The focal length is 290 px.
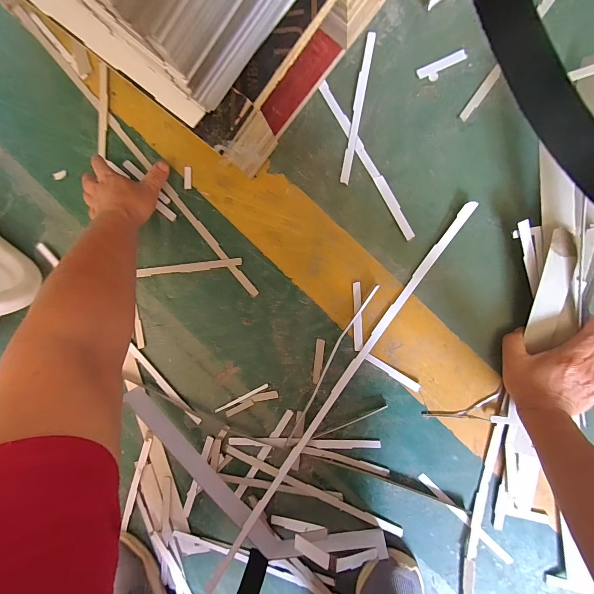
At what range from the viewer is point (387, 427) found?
16.75 inches

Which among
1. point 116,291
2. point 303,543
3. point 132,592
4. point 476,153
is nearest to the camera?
point 116,291

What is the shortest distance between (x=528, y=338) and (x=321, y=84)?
0.42 metres

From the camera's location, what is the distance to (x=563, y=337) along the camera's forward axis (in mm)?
353

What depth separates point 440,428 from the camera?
1.362 feet

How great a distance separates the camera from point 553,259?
335mm

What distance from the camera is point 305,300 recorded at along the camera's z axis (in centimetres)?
43.0

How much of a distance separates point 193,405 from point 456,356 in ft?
1.32

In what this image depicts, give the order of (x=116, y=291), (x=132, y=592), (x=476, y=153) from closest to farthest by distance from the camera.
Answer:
(x=116, y=291), (x=476, y=153), (x=132, y=592)

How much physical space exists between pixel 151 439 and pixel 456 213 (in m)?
0.57

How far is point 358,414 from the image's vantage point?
0.43 metres

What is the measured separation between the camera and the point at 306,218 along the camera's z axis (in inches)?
16.42

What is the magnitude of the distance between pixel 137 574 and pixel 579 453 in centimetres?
65.5

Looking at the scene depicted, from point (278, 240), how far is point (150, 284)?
21.5 cm

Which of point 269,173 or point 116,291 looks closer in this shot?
point 116,291

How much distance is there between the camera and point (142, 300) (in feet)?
1.53

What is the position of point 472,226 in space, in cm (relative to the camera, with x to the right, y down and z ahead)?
(23.2, -9.3, 38.6)

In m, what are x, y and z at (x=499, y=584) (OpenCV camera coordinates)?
(0.288, 0.409, 0.416)

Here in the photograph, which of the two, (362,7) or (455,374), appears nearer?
(362,7)

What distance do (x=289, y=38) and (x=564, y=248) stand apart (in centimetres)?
36.9

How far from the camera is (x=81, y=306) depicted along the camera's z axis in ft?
0.76

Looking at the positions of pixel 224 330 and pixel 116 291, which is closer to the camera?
pixel 116 291

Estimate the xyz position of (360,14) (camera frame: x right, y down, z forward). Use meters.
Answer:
(0.074, -0.327, 0.338)
